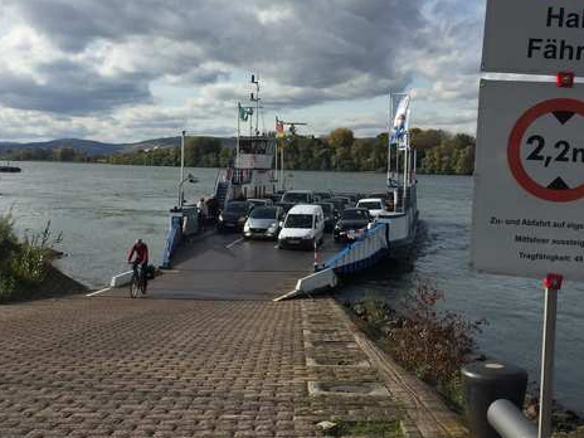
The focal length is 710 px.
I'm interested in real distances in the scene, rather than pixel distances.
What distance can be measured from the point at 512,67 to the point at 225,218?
100ft

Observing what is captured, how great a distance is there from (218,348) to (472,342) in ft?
25.4

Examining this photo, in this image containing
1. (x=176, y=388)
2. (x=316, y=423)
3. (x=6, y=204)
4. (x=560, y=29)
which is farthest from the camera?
(x=6, y=204)

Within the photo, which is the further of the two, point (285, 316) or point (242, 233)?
point (242, 233)

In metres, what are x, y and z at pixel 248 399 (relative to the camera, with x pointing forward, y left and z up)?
(7.01, 0.42, -1.75)

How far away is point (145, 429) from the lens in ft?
19.3

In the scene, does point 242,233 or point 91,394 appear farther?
point 242,233

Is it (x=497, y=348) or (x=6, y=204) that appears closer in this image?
(x=497, y=348)

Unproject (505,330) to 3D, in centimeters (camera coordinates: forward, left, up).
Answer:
(1992, -591, -308)

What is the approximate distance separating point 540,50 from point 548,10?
20cm

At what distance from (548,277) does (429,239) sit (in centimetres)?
4381

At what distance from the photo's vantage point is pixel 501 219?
3.68 meters

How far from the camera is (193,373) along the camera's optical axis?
822 cm

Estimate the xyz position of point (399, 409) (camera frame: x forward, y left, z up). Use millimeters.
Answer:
(6517, -971, -1716)

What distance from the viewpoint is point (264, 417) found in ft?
20.8

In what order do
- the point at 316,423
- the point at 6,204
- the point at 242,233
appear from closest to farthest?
the point at 316,423 < the point at 242,233 < the point at 6,204

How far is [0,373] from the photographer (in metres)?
7.97

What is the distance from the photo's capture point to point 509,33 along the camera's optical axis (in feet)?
11.9

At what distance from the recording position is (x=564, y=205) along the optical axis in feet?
11.8

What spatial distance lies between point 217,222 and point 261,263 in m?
11.8

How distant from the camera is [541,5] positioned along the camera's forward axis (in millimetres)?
3585

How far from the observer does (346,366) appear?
8580 mm

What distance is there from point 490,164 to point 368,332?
9.00 meters
